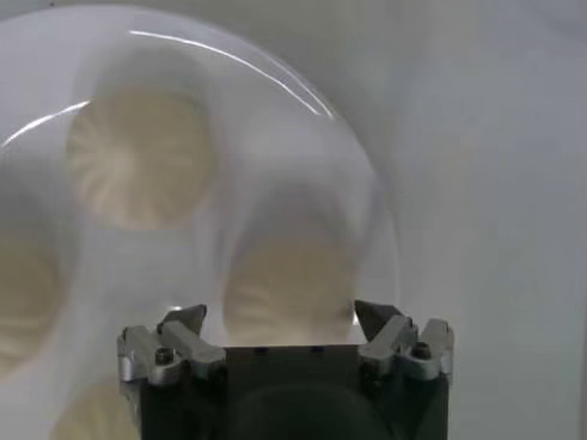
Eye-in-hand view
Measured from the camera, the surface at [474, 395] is 0.293 m away.
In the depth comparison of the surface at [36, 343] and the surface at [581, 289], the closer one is the surface at [36, 343].
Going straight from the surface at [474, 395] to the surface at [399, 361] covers 0.178 m.
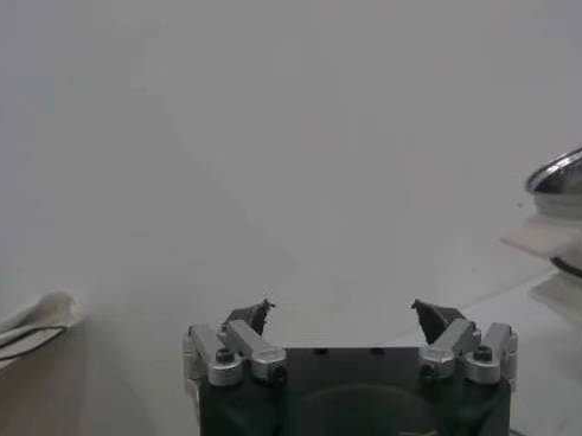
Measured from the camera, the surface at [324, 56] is 0.598 m away.
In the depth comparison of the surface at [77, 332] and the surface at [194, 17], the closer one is the surface at [194, 17].
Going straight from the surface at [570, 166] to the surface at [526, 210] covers 0.250 m.
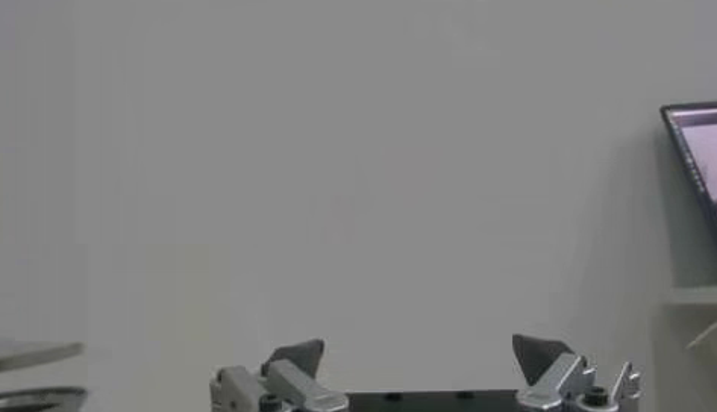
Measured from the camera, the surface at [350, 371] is 0.606 m away.
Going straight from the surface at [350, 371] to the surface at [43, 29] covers 0.581 m.
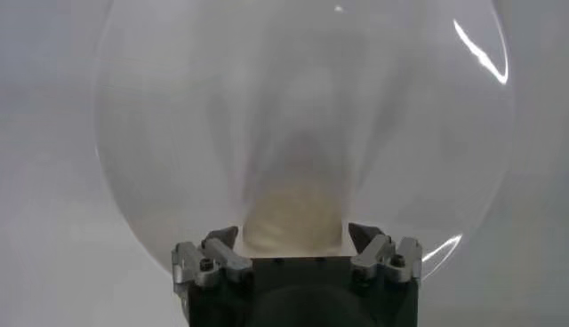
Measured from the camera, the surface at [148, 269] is 0.247 m away.
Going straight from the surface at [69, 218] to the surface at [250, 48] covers 0.202 m.
